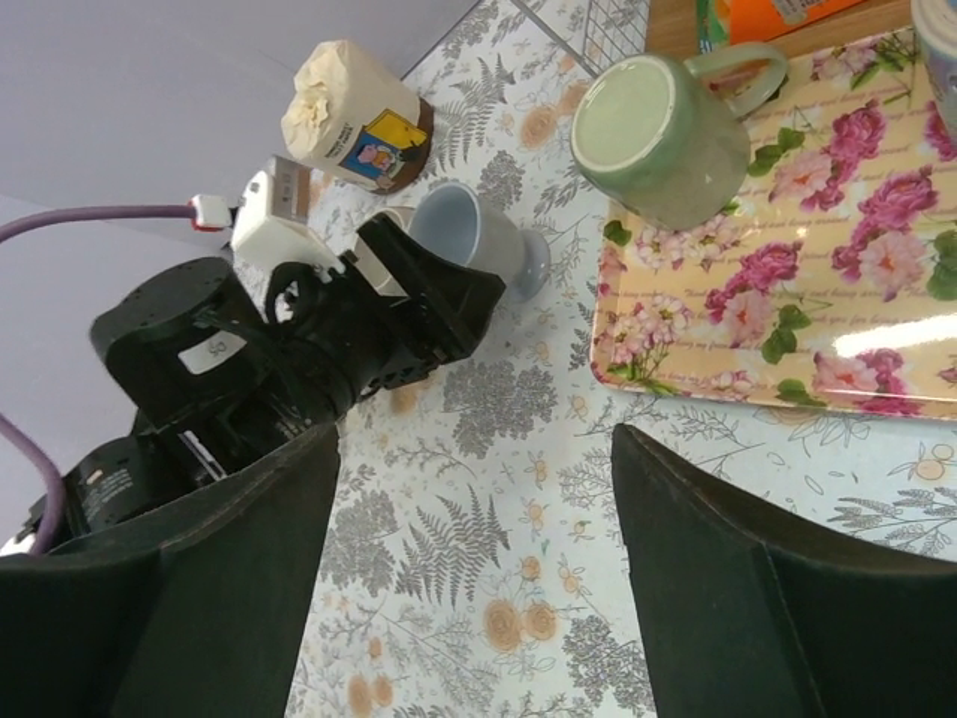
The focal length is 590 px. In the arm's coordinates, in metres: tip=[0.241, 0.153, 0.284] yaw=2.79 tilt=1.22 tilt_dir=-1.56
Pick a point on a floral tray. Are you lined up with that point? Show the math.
Floral tray: at (812, 295)
Where the gripper would land if lowered vertically: (805, 465)
Error right in the picture ≈ 0.015 m
Error up in the picture ≈ 0.098 m
Picture right, in the arm's axes = (cos(yaw), sin(yaw)) = (cos(2.79), sin(2.79)) = (-0.939, 0.344)
Picture up, in the arm's axes = (-sin(yaw), cos(yaw)) = (-0.344, -0.939)
Move = error right · picture right + error up · picture up = 0.015 · (-0.939, 0.344) + 0.098 · (-0.344, -0.939) = (-0.048, -0.087) m
Goal = tip + move = (0.241, 0.153) + (-0.048, -0.087) = (0.193, 0.066) m
Distance to move = √((-0.048)² + (-0.087)²) = 0.099 m
Lined up (within 0.02 m)? 0.099 ≥ 0.02, so no
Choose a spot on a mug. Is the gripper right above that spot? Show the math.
Mug: at (663, 145)
Where the gripper would land if lowered vertically: (805, 465)
Error right in the picture ≈ -0.029 m
Error up in the picture ≈ 0.175 m
Picture right, in the arm's axes = (cos(yaw), sin(yaw)) = (cos(2.79), sin(2.79)) = (-0.939, 0.344)
Picture up, in the arm's axes = (-sin(yaw), cos(yaw)) = (-0.344, -0.939)
Move = error right · picture right + error up · picture up = -0.029 · (-0.939, 0.344) + 0.175 · (-0.344, -0.939) = (-0.033, -0.174) m
Goal = tip + move = (0.241, 0.153) + (-0.033, -0.174) = (0.208, -0.021) m
Distance to move = √((-0.033)² + (-0.174)²) = 0.177 m
Lined up (within 0.02 m)? 0.177 ≥ 0.02, so no
